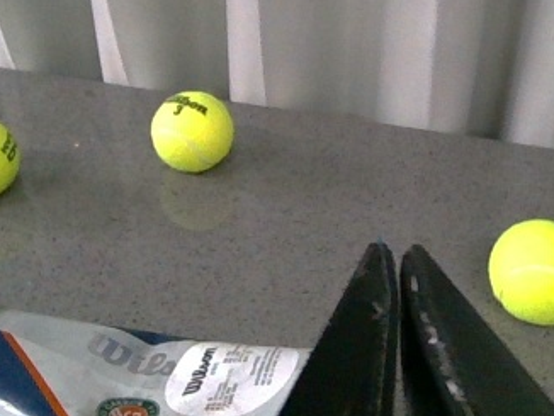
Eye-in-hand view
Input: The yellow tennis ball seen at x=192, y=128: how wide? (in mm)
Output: 68
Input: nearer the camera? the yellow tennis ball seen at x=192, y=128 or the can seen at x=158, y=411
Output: can
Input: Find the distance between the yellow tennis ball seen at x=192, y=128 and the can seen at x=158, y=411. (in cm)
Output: 29.7
